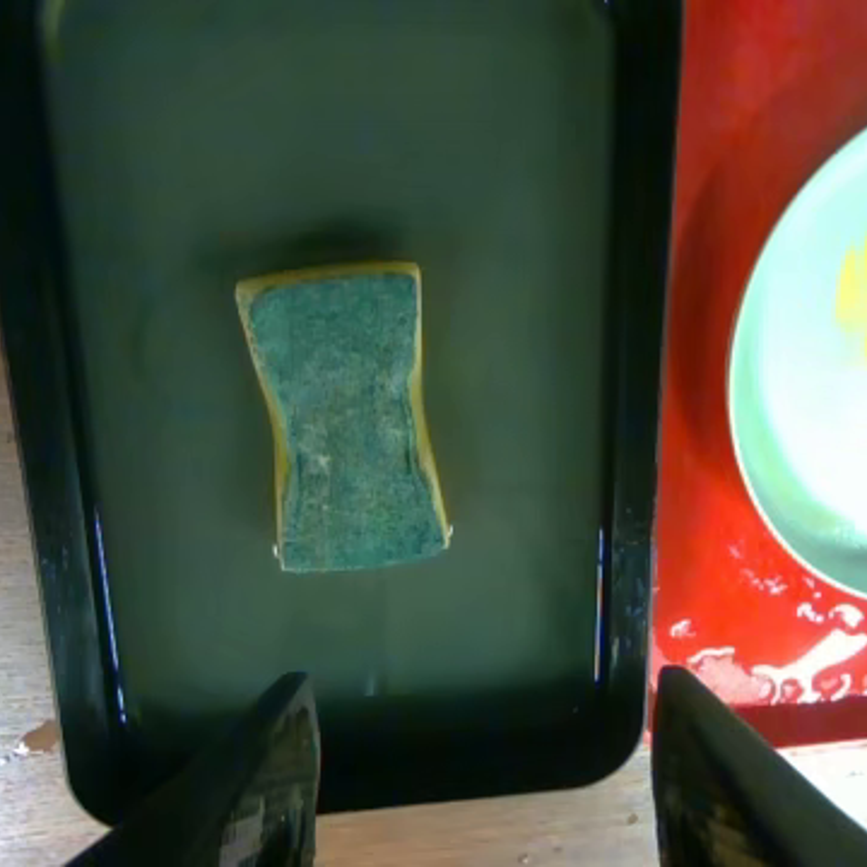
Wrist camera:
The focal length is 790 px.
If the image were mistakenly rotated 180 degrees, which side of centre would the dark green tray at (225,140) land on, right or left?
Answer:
right
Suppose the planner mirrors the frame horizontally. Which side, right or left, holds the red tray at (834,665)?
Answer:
left
